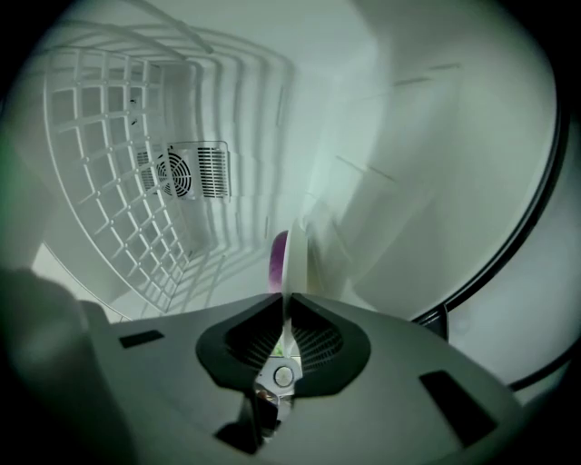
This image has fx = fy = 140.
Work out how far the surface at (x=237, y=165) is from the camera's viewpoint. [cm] 20 centimeters
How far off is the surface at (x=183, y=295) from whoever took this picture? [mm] 209 millimeters
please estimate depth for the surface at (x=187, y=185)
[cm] 20 centimeters
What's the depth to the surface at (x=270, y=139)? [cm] 18 centimeters
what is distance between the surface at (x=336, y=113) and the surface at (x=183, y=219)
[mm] 322 millimeters
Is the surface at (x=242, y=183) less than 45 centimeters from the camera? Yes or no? yes
